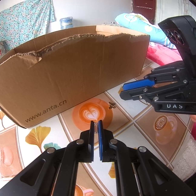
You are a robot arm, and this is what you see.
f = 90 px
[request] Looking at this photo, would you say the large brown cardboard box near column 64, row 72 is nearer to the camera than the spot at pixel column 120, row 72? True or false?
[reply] True.
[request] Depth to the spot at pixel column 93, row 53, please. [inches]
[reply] ~4.3 inches.
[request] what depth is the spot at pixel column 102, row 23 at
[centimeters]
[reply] ~170.8 centimeters.
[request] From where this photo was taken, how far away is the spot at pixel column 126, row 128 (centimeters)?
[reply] ~13.1 centimeters.
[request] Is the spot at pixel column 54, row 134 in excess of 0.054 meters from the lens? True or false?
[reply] True.
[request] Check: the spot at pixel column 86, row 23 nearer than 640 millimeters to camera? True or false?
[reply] False.
